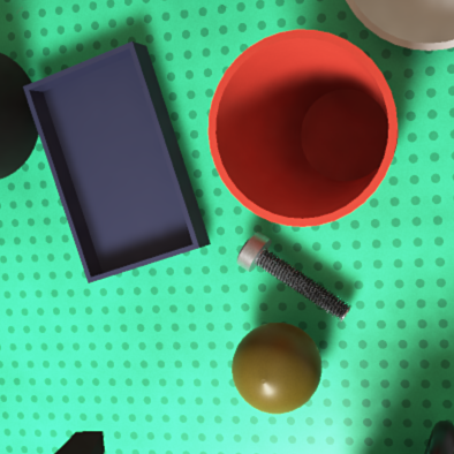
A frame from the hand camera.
How far left or right should I steer the arm to line up with the bolt?
Answer:
Left: 0.8 cm.
how far do the fingers have to go forward to get to the ball
Answer:
About 18.2 cm.
Should the TCP slide left or right to align with the ball?
Answer:
Left.
The tray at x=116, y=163 sits on which side of the fingers, left or right?
Answer:
Left.
How far left or right should I steer the arm to line up with the point at x=370, y=327?
Answer:
Right: 3.2 cm.
For alignment with the point at x=385, y=47, would you move the gripper left or right?
Answer:
Right.
What movement along the gripper's own three axes takes its tips to the cup near x=302, y=128?
Answer:
Left: 0.1 cm, up: 0.9 cm, forward: 23.9 cm.
How far does the arm still need to advance before the fingertips are even with the point at x=370, y=327?
Answer:
About 21.4 cm.
